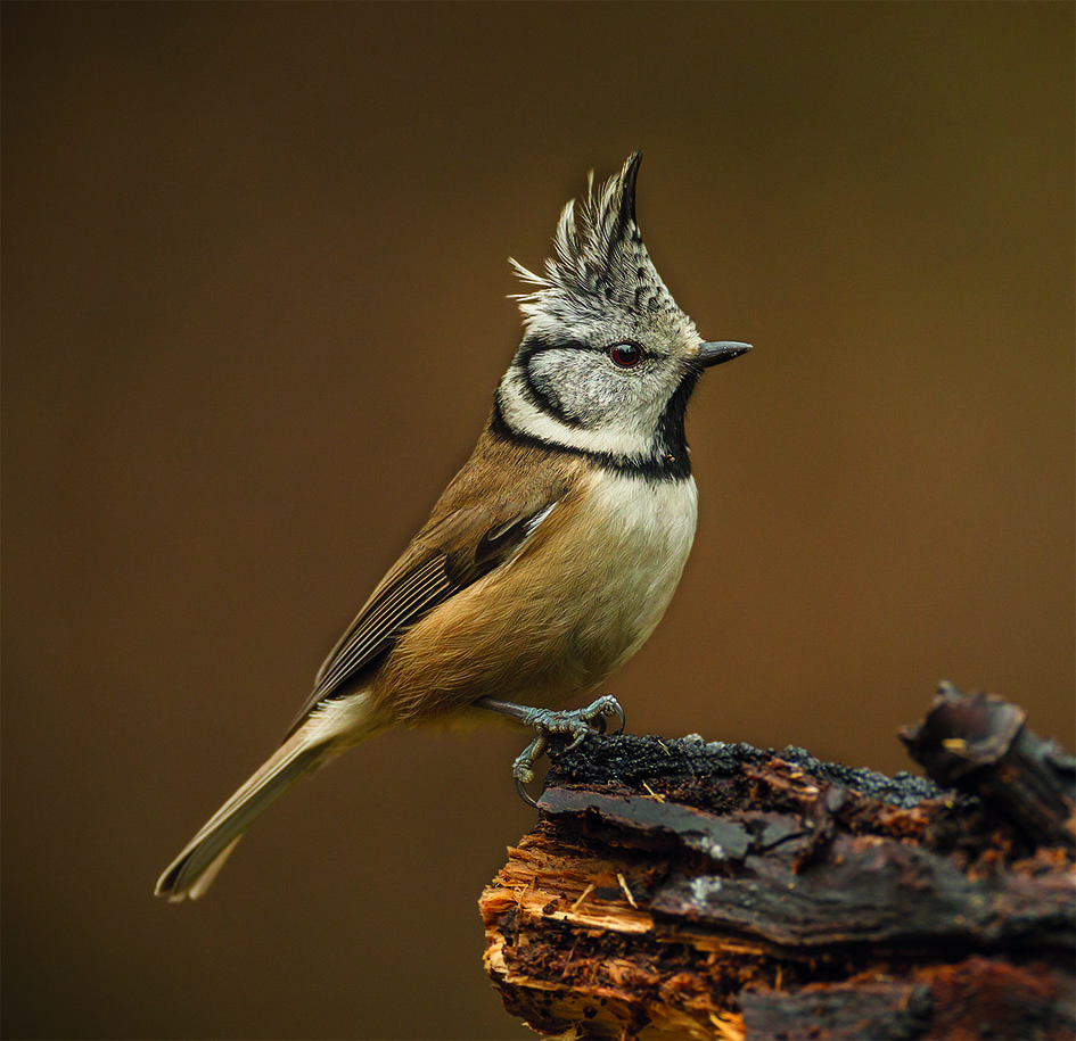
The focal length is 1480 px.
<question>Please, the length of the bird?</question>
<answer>4.1 inches</answer>
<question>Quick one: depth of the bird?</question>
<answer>7.6 inches</answer>
